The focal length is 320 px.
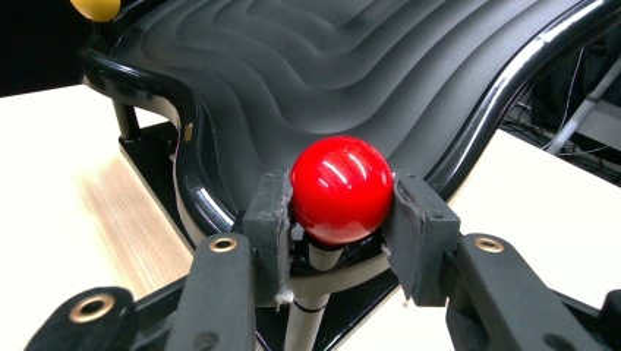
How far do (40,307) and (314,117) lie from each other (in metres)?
0.20

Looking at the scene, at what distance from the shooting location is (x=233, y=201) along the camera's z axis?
13.1cm

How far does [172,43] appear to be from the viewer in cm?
22.6

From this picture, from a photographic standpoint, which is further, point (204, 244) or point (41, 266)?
point (41, 266)

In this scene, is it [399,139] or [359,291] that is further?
[359,291]

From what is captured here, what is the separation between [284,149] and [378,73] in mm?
63

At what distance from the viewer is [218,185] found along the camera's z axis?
13.7 centimetres

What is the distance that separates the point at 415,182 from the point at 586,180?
42.6 centimetres

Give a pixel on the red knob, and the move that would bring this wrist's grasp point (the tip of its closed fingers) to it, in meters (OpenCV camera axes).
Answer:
(340, 189), offset (-0.001, -0.005, -0.032)

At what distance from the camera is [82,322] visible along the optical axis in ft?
0.16

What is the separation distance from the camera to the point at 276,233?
72 millimetres

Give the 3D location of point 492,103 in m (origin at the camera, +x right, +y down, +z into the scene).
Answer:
(0.078, -0.031, 0.133)

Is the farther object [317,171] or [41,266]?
[41,266]

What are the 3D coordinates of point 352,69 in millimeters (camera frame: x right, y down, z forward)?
(23, -57, 170)

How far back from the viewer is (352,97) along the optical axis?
16.2 cm

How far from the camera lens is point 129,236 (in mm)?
240

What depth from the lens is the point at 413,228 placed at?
0.08 meters
